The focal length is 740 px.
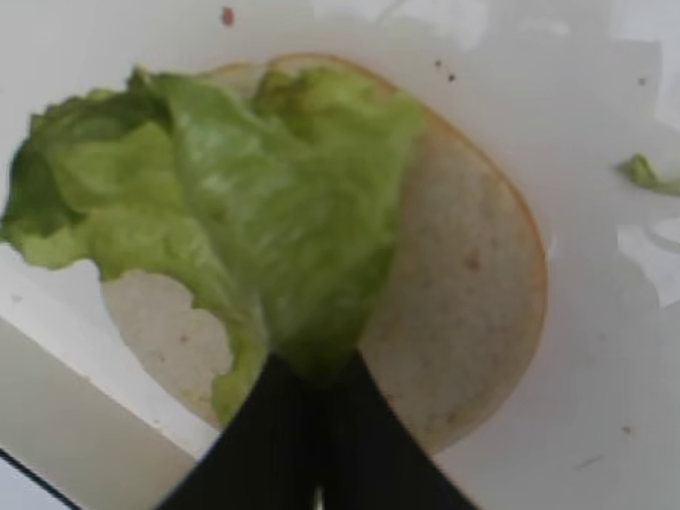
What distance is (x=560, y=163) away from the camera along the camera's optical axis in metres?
0.141

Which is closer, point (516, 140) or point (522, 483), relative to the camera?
point (516, 140)

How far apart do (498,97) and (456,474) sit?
0.087 metres

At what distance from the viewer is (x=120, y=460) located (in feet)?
0.606

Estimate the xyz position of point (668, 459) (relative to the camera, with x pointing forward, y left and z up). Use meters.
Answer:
(0.161, -0.068, -0.042)

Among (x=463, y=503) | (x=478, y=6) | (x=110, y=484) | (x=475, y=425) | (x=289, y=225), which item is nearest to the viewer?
(x=463, y=503)

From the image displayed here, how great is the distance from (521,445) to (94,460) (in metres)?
0.100

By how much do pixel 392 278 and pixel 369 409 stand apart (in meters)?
0.051

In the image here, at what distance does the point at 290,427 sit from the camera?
3.65 inches

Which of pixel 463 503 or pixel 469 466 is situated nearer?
pixel 463 503

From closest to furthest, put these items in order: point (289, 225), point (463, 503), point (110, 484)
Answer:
point (463, 503) → point (289, 225) → point (110, 484)

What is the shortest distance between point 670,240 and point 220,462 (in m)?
0.098

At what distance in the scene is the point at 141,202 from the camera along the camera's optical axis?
12.2 centimetres

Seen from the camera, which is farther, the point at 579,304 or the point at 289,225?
the point at 579,304

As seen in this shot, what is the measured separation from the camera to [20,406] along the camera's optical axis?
0.181 metres

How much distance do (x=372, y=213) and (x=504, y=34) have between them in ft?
0.163

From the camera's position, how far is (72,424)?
0.184m

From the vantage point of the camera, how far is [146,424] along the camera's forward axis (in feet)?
0.632

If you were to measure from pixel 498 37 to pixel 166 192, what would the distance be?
0.066 meters

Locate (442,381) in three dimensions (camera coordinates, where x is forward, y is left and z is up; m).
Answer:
(0.152, -0.020, -0.025)

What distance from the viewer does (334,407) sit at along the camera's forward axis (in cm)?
9.8

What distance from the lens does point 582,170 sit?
0.141 meters

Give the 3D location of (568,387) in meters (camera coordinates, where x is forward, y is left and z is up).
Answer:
(0.159, -0.048, -0.027)
